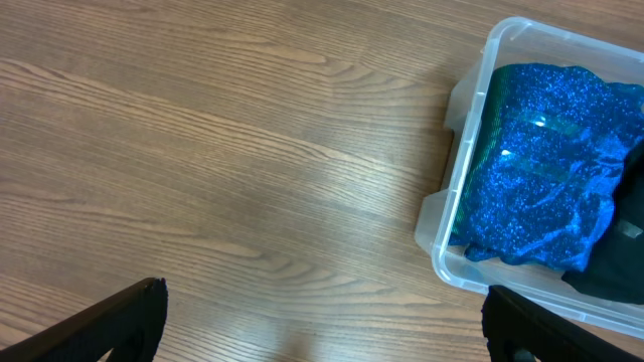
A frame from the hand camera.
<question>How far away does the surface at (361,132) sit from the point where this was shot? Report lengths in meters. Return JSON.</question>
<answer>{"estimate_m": 0.456}</answer>
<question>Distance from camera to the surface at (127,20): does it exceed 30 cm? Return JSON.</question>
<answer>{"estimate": true}</answer>
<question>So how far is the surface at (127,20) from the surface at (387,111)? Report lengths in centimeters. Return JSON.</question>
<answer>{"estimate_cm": 39.2}</answer>
